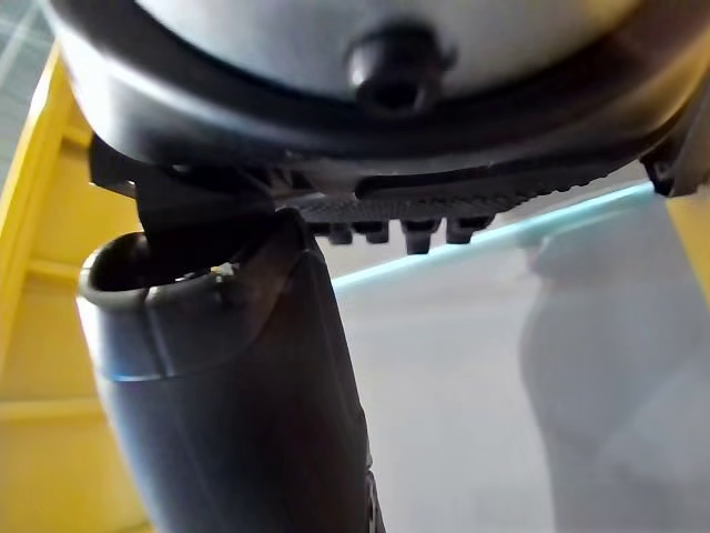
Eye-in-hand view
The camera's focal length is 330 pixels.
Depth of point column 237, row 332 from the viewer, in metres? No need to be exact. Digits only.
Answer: 0.06
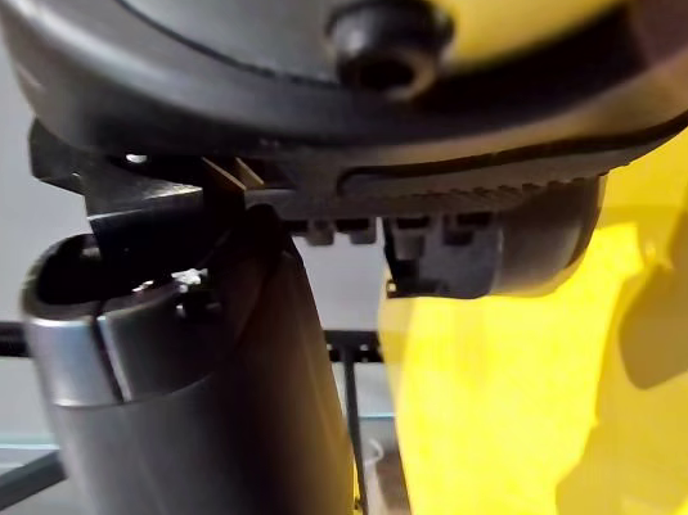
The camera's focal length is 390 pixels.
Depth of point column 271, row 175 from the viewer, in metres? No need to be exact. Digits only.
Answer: 0.08
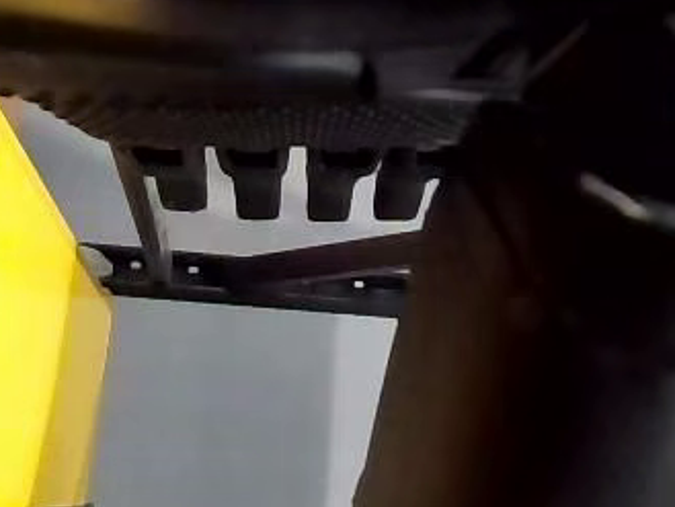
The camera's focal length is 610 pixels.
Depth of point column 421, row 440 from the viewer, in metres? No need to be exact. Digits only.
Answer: 0.06
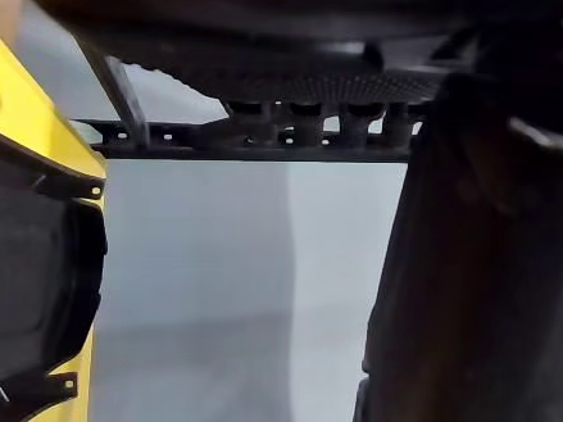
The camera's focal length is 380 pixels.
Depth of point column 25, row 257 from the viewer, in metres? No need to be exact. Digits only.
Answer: 0.27
